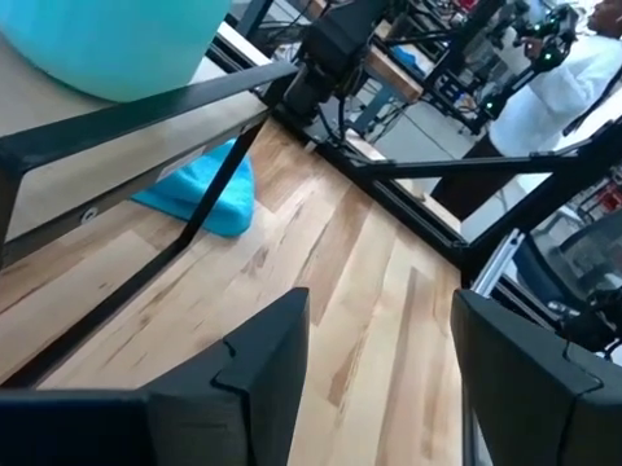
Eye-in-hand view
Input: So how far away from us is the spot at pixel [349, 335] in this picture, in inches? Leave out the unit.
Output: 16.2
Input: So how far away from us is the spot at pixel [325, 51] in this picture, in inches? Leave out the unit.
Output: 23.6
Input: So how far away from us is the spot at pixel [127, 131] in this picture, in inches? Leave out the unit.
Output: 5.4
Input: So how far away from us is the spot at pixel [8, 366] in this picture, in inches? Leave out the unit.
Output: 9.5
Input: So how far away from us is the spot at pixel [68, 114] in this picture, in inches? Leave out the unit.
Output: 6.8
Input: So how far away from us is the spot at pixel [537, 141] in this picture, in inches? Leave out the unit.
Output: 68.1
